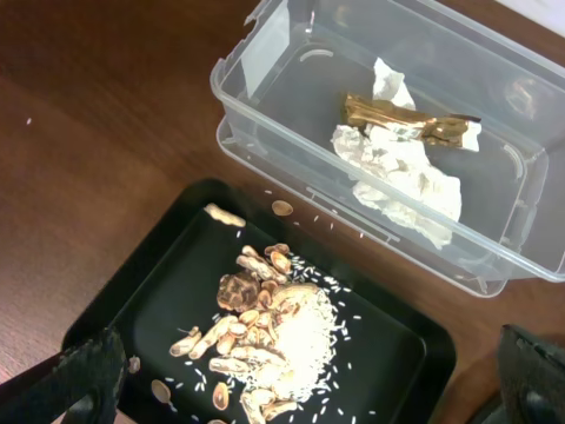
the wrapper seen at (407,118) camera distance = 36 cm
measured distance the shallow black tray seen at (159,283) to the food scraps seen at (265,336) = 10 cm
the shallow black tray seen at (159,283) z distance from camera = 35 cm
the wrapper seen at (407,118) distance from the spot at (351,389) = 25 cm
direct distance the spot at (221,315)–the spot at (134,67) = 28 cm
the food scraps seen at (265,336) depth = 33 cm
camera-to-spot at (199,74) distance = 42 cm
the spot at (516,169) depth estimate = 39 cm
